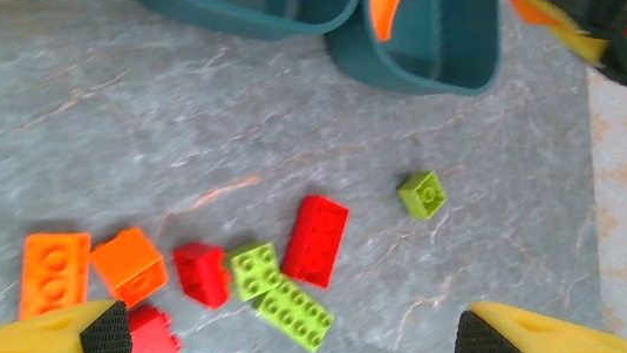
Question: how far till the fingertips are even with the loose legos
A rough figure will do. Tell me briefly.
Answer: Still 0.21 m.

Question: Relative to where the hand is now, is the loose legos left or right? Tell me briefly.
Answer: Right!

